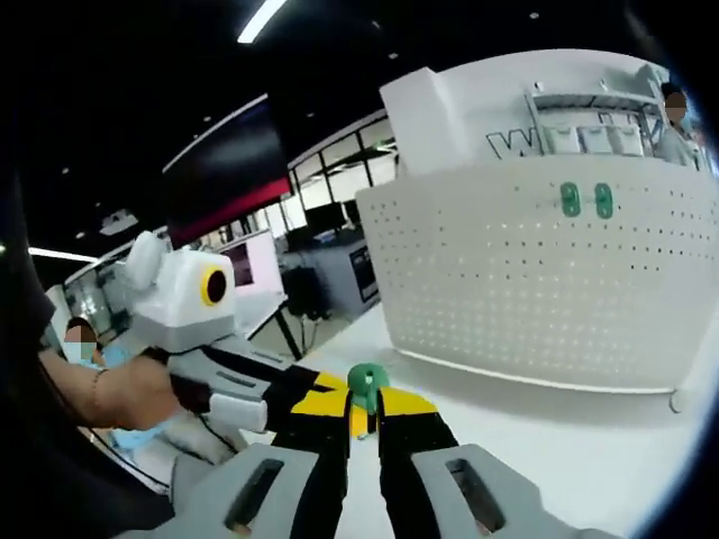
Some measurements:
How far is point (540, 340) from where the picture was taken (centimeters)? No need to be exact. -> 30 centimeters
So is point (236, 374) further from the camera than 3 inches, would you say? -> Yep
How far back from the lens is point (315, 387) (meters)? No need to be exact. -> 0.14 meters
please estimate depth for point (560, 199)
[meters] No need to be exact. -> 0.21 meters
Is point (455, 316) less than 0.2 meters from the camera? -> Nope
